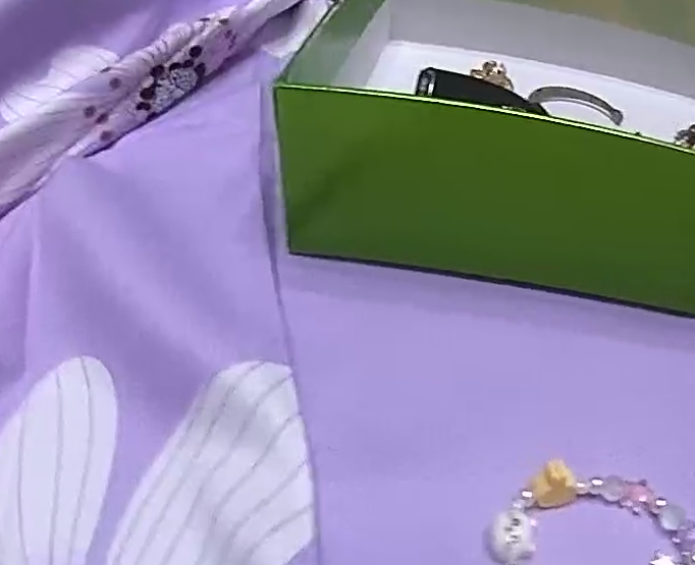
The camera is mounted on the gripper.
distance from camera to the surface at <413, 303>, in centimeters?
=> 22.2 cm.
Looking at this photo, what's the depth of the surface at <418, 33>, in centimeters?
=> 36.6 cm.
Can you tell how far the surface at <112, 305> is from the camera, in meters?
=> 0.206 m.
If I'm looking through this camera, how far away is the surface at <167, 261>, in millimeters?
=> 218 mm.
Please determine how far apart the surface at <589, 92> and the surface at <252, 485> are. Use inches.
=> 11.5 in.
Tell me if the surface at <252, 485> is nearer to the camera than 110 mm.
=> No.
